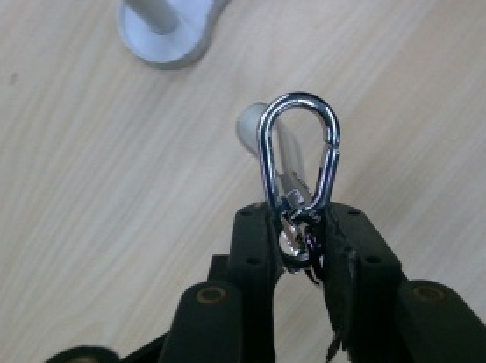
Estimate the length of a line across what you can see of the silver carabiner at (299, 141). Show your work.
Physical span ~ 3.4 cm
Edge pixels: (299, 93), (299, 220)
Apparent span = 220 - 93 = 127 px
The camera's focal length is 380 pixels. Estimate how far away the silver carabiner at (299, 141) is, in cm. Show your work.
Distance = focal length * physical span / apparent span = 380 * 3.4 / 127 = 10.2 cm
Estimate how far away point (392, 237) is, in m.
0.261
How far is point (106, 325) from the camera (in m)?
0.283
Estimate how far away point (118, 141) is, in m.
0.265
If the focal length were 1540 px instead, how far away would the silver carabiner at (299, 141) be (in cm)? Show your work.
Distance = focal length * physical span / apparent span = 1540 * 3.4 / 127 = 41.2 cm
